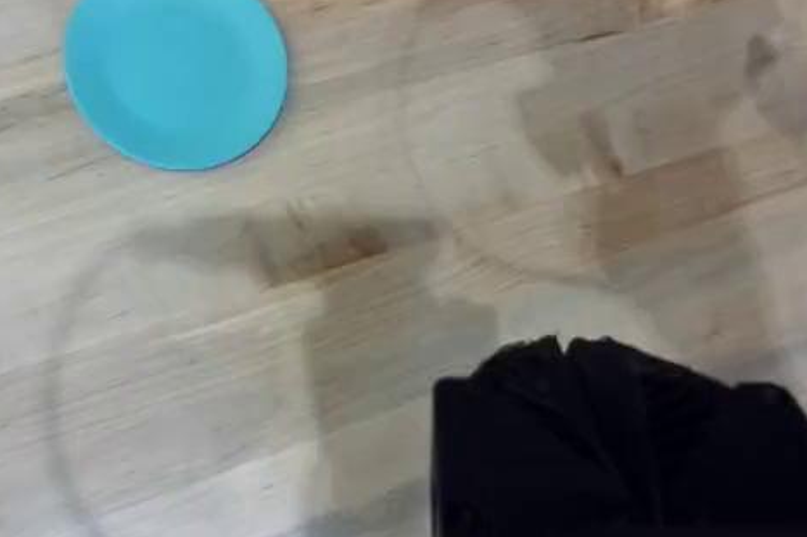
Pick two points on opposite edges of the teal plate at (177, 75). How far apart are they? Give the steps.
Actual size ≈ 11.3 cm
Edges: (66, 80), (285, 80)
Size in pixels = 285 - 66 = 219 px
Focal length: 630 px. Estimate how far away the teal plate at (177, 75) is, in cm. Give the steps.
Distance from the camera = focal length * actual size / size in pixels = 630 * 11.3 / 219 = 32.5 cm
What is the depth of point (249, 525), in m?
0.363
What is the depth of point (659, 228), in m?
0.416
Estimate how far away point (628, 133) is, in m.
0.410
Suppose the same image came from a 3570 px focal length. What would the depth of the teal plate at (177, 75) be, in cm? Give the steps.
Distance from the camera = focal length * actual size / size in pixels = 3570 * 11.3 / 219 = 184.2 cm
